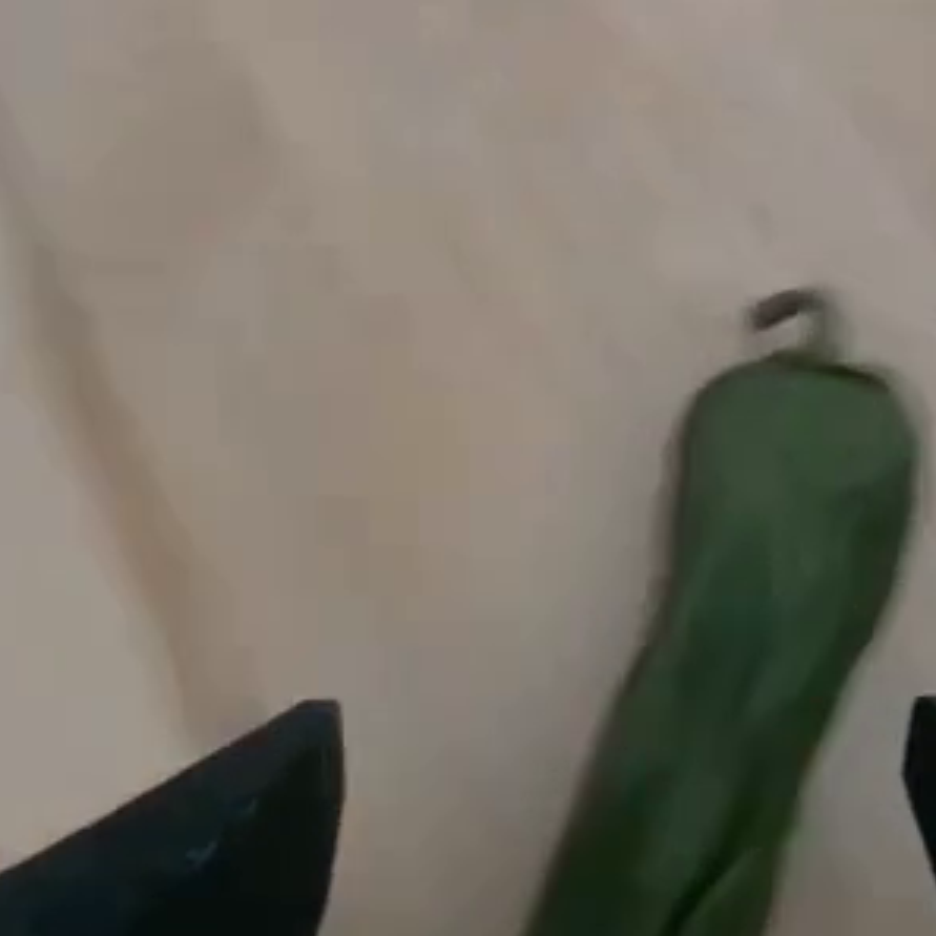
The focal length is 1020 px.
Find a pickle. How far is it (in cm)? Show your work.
Position in the image: (726, 701)
Endpoints: (615, 697), (813, 760)
Apparent size = √((813 - 615)² + (760 - 697)²) = 208 px
Actual size ≈ 2.6 cm
Depth = focal length · actual size / apparent size = 1020 · 2.6 / 208 = 12.8 cm
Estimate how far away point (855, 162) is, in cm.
18.1
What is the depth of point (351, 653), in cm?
16.5
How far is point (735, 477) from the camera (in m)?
0.139
